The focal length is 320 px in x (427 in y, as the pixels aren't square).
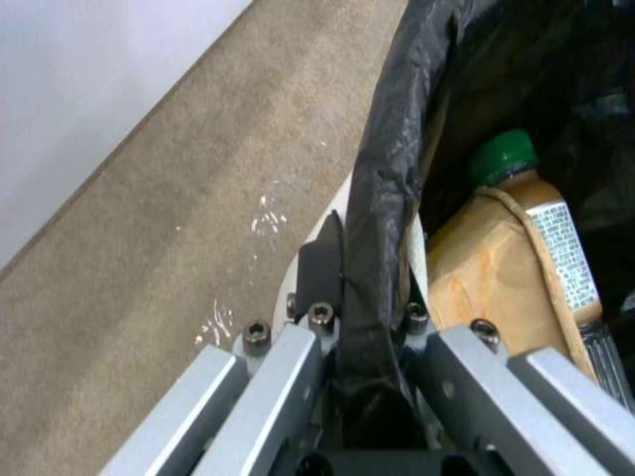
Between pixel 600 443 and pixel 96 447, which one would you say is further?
pixel 96 447

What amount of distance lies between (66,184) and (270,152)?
11.02 inches

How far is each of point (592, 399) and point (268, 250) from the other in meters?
0.434

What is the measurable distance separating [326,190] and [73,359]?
383mm

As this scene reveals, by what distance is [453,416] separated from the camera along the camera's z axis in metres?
0.084

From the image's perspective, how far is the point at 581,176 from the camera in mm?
198

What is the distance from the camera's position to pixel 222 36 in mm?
590

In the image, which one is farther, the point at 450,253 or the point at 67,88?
the point at 67,88

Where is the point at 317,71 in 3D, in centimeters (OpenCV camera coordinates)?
(0.1, -24.6, 63.3)

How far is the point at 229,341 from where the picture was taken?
426 millimetres

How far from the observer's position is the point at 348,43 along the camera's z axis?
0.688 meters

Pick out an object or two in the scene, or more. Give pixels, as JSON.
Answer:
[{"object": "small green-capped bottle", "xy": [529, 192]}]

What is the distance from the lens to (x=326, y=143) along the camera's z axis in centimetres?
57.8

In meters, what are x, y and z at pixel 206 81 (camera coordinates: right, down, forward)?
(-0.190, -0.201, 0.551)

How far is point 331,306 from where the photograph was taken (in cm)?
10.4

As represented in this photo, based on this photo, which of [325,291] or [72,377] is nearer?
[325,291]

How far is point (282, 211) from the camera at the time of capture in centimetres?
50.9

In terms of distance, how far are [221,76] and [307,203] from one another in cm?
23.2
